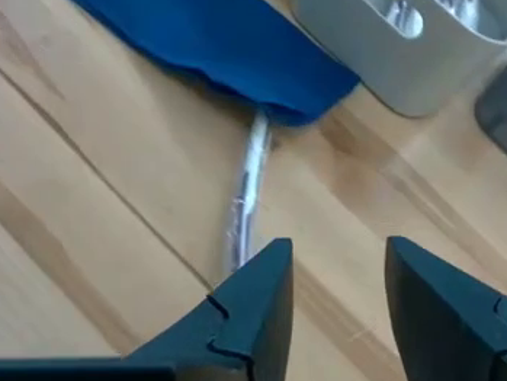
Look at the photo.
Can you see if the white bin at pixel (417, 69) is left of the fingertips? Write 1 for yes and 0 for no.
0
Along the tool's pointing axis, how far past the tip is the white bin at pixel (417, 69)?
about 7.4 in
